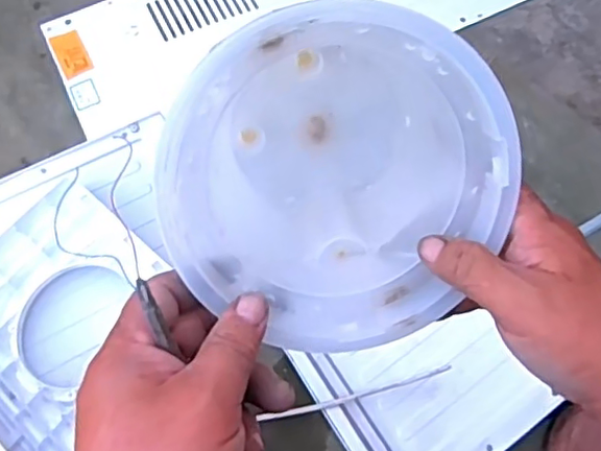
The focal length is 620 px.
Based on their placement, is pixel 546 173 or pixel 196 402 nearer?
pixel 196 402

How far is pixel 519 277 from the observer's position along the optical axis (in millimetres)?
286

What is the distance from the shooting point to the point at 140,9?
91.6 centimetres

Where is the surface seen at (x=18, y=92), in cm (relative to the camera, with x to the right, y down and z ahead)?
(-40.3, -19.3, 87.7)

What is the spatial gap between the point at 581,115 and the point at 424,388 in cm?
45.8

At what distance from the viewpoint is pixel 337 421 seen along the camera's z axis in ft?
2.439

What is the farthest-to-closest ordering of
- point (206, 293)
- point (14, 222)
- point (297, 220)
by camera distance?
1. point (14, 222)
2. point (297, 220)
3. point (206, 293)

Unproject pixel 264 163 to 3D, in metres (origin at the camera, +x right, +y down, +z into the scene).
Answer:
(-0.023, -0.042, 0.404)

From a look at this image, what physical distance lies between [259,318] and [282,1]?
73.3cm

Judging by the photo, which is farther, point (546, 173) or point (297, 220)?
point (546, 173)

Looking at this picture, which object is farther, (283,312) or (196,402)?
(283,312)

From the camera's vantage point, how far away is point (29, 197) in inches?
31.71

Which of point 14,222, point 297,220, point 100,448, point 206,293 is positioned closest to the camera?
point 100,448

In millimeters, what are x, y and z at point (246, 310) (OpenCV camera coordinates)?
(-25, 39, 304)

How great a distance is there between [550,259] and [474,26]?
75.5cm

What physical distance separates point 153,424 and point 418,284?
15.3 cm

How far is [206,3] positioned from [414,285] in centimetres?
72.1

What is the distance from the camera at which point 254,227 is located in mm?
408

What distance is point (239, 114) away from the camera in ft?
1.290

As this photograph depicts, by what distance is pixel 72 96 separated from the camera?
2.869 feet

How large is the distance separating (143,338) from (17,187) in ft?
2.017

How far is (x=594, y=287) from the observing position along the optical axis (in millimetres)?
281

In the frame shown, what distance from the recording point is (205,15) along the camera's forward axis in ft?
2.997
